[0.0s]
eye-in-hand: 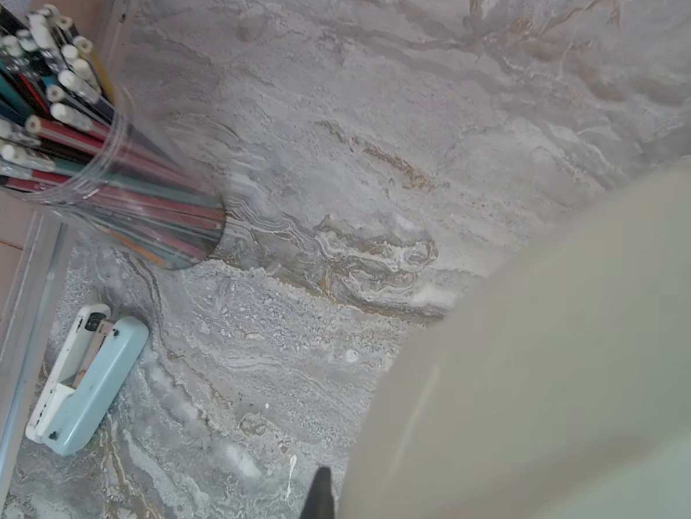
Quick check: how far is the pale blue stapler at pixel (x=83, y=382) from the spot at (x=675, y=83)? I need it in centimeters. 55.1 cm
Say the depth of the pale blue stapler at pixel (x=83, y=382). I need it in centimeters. 30.1 cm
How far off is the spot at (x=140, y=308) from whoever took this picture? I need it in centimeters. 34.1 cm
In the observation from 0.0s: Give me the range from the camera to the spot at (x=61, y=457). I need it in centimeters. 31.6 cm
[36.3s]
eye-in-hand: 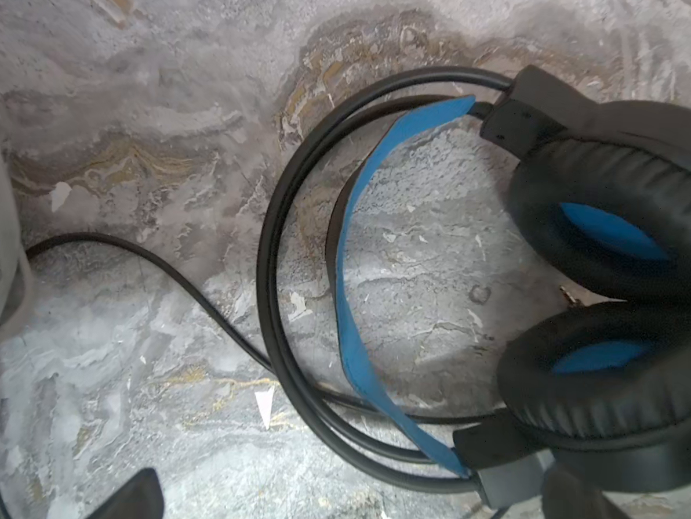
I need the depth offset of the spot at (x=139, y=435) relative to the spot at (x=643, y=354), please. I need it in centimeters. 3.3 cm
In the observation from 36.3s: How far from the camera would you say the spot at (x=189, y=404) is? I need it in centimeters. 19.1 cm
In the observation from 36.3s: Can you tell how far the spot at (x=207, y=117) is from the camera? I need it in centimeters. 19.1 cm
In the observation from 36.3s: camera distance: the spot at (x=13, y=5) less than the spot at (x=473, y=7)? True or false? true
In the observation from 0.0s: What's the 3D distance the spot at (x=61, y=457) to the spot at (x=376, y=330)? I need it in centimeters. 27.1 cm
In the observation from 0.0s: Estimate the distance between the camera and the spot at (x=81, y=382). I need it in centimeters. 30.1 cm
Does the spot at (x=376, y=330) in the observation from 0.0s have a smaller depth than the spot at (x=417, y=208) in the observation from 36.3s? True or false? false
